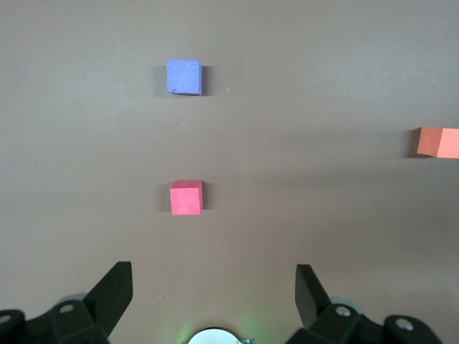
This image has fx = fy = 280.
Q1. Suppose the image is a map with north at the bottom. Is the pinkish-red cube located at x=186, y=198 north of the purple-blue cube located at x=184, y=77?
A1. Yes.

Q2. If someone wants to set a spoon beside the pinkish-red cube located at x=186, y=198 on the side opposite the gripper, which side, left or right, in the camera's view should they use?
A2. Left.

